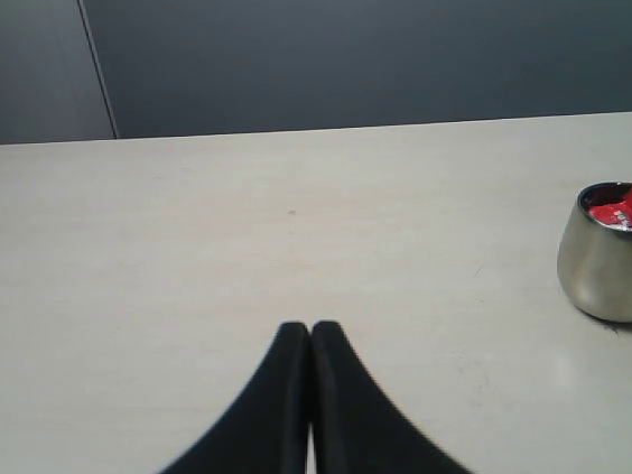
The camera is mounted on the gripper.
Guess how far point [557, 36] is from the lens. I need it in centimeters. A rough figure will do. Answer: 90
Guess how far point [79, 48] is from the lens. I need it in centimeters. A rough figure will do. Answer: 88
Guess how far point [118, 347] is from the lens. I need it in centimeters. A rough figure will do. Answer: 40
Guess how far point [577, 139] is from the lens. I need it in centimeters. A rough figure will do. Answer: 67
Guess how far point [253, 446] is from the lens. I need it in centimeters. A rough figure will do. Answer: 7
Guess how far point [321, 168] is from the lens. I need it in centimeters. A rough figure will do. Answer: 63
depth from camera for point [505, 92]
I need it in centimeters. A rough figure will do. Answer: 96
